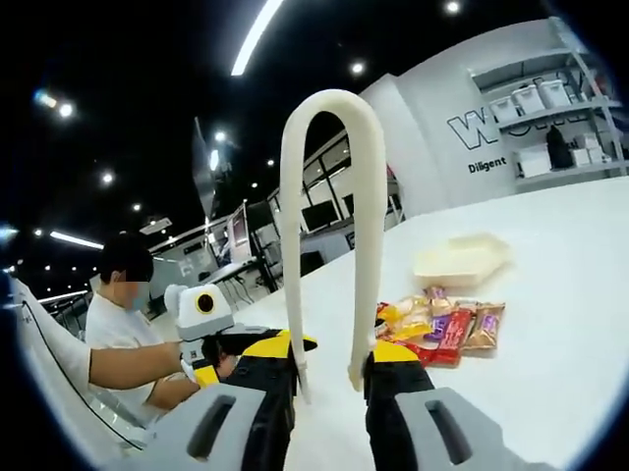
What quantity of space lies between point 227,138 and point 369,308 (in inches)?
146.20

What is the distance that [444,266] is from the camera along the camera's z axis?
384mm

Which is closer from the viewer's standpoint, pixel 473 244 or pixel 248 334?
pixel 248 334

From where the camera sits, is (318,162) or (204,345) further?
(318,162)

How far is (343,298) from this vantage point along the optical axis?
0.46 meters

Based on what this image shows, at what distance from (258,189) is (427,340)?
550.3 centimetres

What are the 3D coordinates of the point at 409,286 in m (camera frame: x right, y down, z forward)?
(0.166, 0.080, 0.385)

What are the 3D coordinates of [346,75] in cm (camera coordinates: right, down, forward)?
(30.0, -251.5, 226.8)

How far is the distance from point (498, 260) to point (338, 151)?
433.7cm

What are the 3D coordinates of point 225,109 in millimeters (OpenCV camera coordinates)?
(-1374, -1870, 2134)

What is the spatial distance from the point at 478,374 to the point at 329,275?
0.57 metres

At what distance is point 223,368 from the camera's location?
200 millimetres

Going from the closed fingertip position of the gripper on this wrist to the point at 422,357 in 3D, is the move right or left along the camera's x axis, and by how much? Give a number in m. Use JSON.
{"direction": "right", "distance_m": 0.093}

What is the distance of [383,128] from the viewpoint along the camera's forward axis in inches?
96.72

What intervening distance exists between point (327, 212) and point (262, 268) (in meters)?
2.23

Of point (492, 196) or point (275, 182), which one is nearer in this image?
point (492, 196)

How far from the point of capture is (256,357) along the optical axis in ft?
0.25

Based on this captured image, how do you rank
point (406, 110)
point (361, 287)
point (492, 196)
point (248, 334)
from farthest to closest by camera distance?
point (406, 110)
point (492, 196)
point (248, 334)
point (361, 287)

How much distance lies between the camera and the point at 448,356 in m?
0.17

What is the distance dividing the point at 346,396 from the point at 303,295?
1.324ft

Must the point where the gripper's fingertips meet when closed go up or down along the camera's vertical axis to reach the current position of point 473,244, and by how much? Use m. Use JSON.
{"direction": "up", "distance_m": 0.058}

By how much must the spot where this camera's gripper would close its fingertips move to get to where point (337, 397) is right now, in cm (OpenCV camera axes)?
(0.1, 11.3, 5.6)

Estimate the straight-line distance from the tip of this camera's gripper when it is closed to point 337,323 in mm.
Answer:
246

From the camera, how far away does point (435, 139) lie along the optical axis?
2187 mm

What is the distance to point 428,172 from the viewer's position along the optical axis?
7.477 ft

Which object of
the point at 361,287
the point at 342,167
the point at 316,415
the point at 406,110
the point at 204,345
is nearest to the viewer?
the point at 361,287

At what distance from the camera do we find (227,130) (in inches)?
104.05
